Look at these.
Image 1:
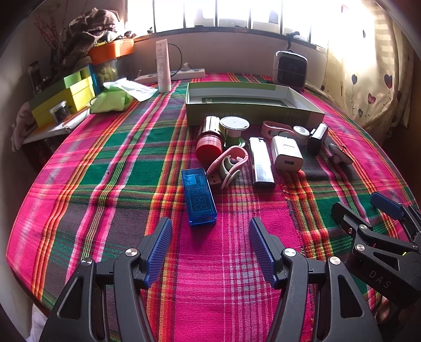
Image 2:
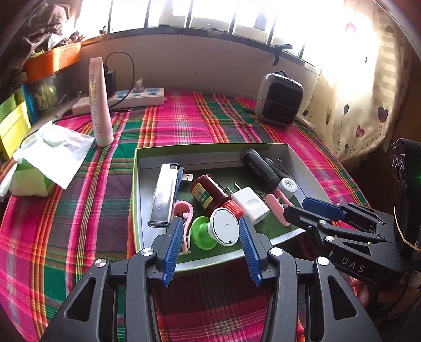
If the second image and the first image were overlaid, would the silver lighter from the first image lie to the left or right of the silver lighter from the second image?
right

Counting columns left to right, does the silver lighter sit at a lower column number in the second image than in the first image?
yes

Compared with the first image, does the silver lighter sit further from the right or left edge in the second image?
right

